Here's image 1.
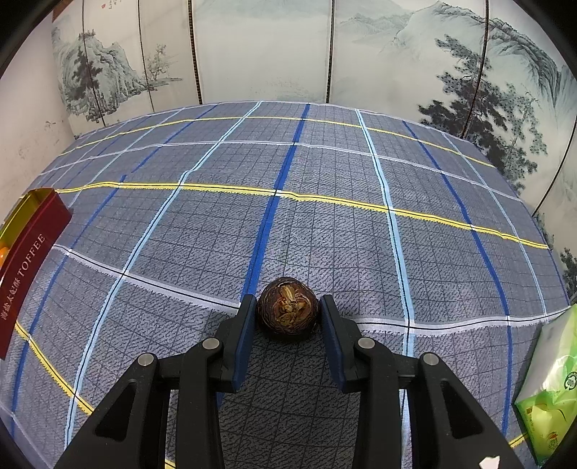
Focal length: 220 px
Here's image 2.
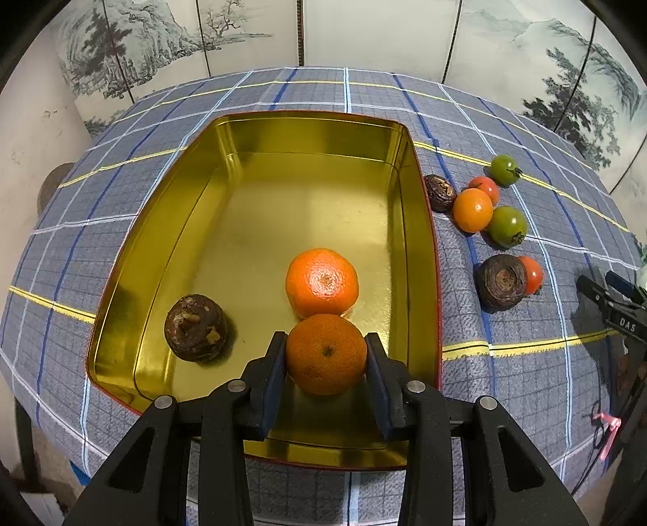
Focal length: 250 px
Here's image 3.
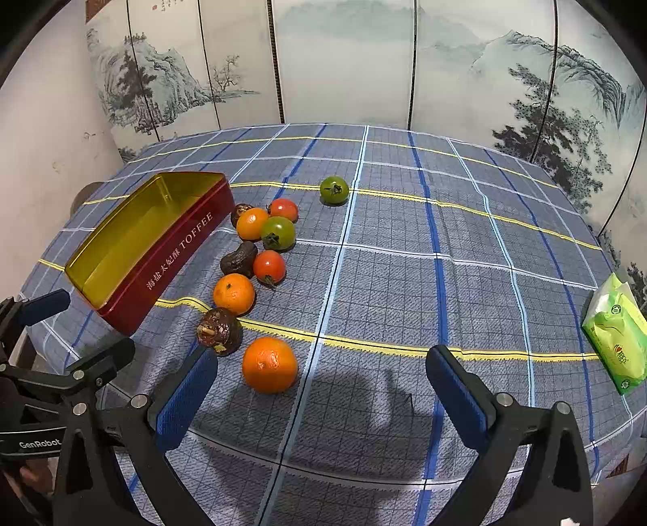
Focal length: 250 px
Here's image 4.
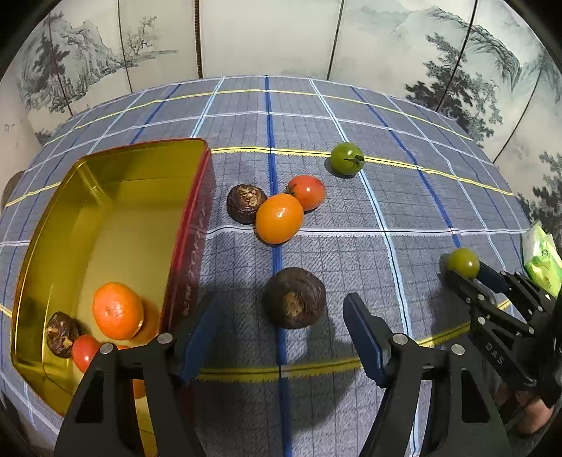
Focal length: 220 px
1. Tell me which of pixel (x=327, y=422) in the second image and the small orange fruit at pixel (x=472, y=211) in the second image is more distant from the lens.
the small orange fruit at pixel (x=472, y=211) in the second image
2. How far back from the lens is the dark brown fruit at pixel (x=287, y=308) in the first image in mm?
106 mm
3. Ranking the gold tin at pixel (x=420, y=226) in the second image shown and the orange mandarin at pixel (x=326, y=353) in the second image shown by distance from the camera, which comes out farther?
the gold tin
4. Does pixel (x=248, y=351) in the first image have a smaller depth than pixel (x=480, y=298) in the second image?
yes
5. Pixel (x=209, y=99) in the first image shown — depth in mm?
703 mm
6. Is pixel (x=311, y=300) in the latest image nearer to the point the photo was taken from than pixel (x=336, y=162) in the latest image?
yes
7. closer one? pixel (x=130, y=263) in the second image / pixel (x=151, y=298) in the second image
pixel (x=130, y=263) in the second image
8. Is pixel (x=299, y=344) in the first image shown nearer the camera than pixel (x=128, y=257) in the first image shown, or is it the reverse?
pixel (x=299, y=344) in the first image shown
